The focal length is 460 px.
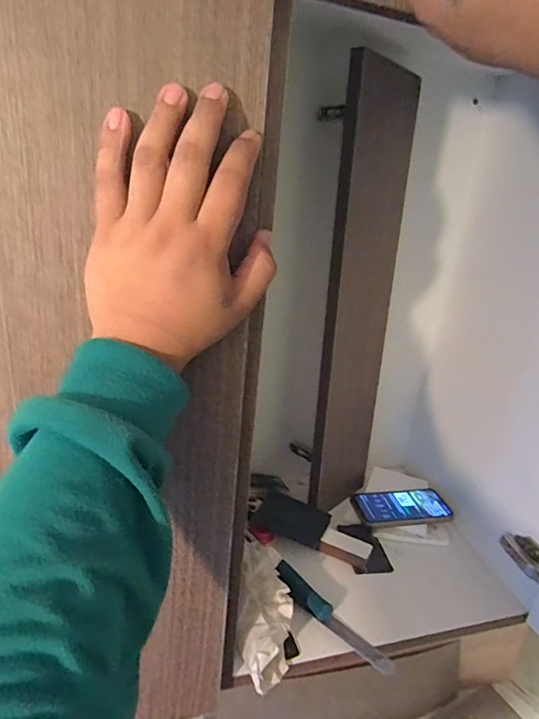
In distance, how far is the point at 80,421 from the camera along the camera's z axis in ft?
0.761

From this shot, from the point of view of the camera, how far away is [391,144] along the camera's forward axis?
653mm

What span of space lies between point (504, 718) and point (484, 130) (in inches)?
49.18

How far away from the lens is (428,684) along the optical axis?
3.496 ft

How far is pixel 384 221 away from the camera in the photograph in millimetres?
690

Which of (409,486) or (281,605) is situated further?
(409,486)

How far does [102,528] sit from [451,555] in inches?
26.02

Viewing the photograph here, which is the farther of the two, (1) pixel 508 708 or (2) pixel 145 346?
(1) pixel 508 708

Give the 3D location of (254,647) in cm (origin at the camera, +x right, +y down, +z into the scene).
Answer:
(-1.6, 32.3, 50.8)

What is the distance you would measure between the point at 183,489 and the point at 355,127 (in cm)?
48.7

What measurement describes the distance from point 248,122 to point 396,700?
125.5 cm

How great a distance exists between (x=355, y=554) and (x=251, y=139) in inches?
23.75

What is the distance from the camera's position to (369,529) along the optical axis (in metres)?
0.735

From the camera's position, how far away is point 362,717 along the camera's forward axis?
3.344ft

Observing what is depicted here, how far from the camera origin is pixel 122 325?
0.915 feet

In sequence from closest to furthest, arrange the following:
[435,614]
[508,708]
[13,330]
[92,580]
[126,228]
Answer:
[92,580], [126,228], [13,330], [435,614], [508,708]

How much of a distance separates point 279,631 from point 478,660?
1.001 m

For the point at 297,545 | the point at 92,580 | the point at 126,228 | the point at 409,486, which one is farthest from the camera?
the point at 409,486

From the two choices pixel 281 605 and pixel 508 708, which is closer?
pixel 281 605

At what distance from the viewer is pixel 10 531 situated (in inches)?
8.29

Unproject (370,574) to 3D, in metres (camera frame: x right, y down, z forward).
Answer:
(0.152, 0.321, 0.669)

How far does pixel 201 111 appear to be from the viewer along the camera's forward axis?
26.8 cm

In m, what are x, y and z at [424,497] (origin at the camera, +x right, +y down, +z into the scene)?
(0.275, 0.244, 0.792)
